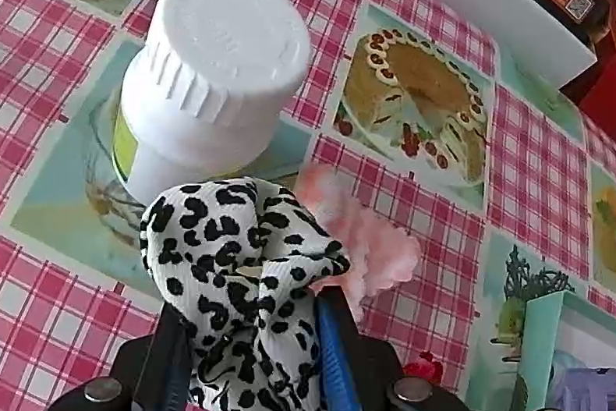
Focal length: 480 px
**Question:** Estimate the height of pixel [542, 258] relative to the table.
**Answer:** Around 0.0 centimeters.

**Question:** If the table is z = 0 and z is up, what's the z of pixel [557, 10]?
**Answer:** Around 3.3 centimeters.

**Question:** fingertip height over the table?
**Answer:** Around 7.0 centimeters.

